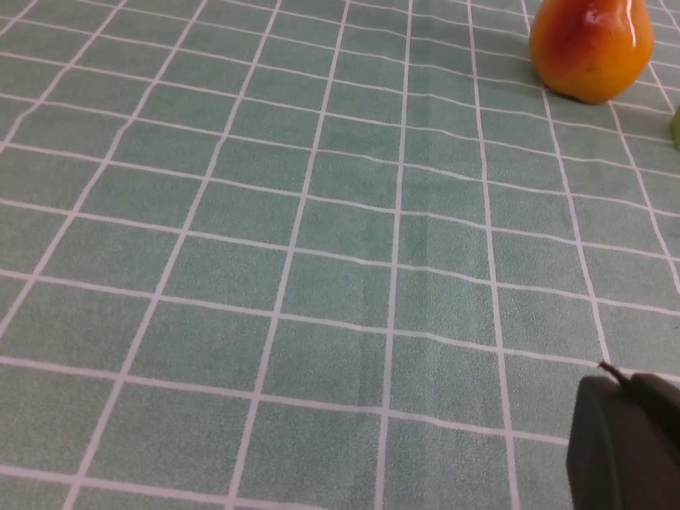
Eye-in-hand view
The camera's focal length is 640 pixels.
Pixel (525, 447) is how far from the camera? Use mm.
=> Looks like 232 millimetres.
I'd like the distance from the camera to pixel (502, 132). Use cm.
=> It's about 38.3 centimetres away.
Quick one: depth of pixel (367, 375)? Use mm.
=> The depth is 245 millimetres.
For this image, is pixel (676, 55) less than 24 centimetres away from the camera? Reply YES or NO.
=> NO.
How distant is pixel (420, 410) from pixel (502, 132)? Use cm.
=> 20.9 centimetres or so.
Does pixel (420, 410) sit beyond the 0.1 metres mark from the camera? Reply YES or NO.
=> YES.
